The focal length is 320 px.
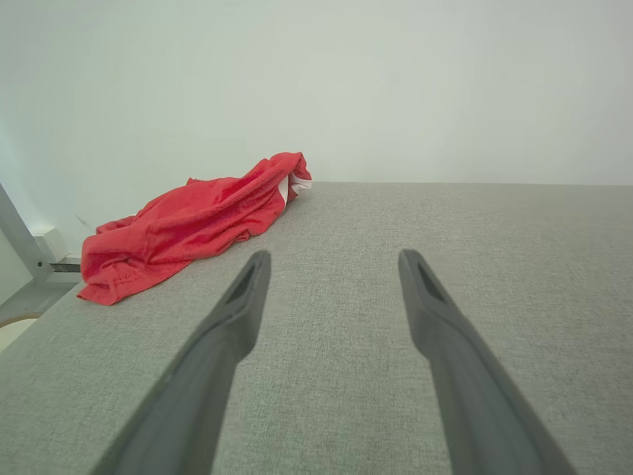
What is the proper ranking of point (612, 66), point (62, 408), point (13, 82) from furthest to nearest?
point (13, 82)
point (612, 66)
point (62, 408)

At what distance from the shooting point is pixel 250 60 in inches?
22.63

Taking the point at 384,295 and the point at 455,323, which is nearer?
the point at 455,323

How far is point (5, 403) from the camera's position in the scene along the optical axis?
218 mm

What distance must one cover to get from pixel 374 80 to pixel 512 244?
39.5 cm

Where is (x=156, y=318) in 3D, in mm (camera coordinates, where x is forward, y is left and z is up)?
(263, 132, -67)

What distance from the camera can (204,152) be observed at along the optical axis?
2.187 ft

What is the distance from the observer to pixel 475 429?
5.7 cm

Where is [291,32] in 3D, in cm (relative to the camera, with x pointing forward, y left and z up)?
(54.5, 4.3, 34.5)

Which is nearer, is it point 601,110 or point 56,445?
point 56,445

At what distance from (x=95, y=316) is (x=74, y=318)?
2.4 cm

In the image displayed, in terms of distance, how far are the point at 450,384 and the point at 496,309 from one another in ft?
0.628

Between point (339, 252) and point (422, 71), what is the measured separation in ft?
1.337

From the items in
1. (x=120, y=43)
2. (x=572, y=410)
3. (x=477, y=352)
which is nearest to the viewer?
(x=477, y=352)

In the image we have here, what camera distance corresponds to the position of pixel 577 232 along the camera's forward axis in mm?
300

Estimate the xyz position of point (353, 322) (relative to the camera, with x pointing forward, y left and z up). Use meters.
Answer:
(0.233, -0.027, -0.063)

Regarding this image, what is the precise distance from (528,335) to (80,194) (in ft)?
2.999

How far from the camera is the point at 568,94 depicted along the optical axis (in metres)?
0.514

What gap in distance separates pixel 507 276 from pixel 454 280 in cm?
4.4

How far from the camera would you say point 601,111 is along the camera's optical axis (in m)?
0.515

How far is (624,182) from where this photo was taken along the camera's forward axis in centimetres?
55.7

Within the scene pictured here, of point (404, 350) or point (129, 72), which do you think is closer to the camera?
point (404, 350)

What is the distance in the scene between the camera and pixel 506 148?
56.9 cm
